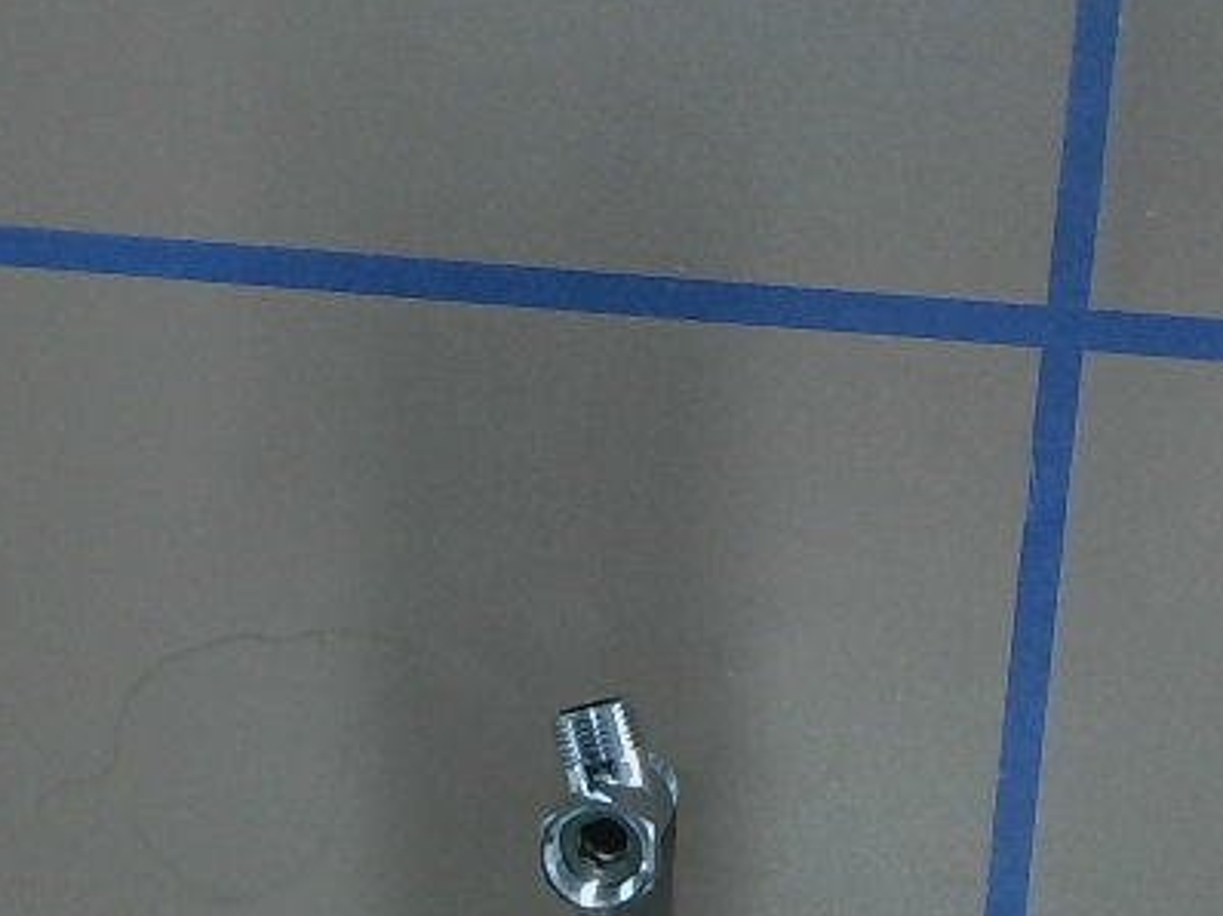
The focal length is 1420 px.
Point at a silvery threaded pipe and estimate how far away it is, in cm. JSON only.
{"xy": [606, 834], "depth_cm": 31.8}
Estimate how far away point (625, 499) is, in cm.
35.1
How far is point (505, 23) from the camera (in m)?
0.346
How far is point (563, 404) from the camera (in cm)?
35.1
